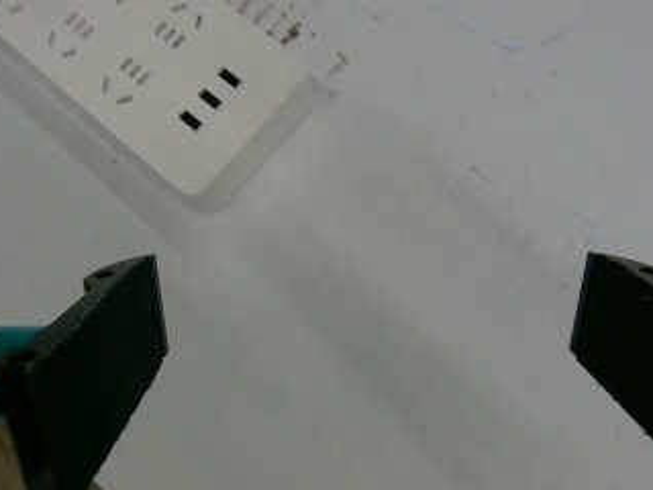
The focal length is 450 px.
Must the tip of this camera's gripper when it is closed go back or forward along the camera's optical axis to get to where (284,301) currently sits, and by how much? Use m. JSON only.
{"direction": "forward", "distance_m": 0.107}

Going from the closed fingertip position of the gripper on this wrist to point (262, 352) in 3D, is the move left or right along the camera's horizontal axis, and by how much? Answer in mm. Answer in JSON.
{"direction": "left", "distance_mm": 38}

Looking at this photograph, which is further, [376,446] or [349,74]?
[349,74]

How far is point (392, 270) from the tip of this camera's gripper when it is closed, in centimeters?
11.0

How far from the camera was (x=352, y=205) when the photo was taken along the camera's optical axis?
22.6cm

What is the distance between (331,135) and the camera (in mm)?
233

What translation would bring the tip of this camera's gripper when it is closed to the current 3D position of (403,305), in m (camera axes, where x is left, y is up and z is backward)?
(-0.030, -0.023, -0.103)

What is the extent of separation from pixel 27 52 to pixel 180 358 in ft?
0.570

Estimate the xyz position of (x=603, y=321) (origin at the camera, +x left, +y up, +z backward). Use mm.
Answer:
(-56, -16, -91)

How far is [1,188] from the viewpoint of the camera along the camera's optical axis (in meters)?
0.239

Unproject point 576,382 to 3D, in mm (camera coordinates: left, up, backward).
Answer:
(-115, -64, -205)

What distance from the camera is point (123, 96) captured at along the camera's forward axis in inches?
8.39

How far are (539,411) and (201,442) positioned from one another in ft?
0.520

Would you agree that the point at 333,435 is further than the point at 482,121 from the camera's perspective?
No

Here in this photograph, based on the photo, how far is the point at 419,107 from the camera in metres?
0.233

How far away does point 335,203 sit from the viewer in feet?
0.745

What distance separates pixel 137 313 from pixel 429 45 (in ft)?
0.703

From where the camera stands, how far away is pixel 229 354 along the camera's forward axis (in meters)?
0.216

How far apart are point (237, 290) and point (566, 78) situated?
0.663 feet

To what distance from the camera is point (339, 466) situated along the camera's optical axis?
0.204 metres

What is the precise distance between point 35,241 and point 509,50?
0.272 meters

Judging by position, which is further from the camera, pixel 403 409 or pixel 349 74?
pixel 349 74

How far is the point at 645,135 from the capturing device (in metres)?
0.224

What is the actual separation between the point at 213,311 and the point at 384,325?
85 mm

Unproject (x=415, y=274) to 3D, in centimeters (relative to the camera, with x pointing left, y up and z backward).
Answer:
(-4.3, -1.5, -21.8)
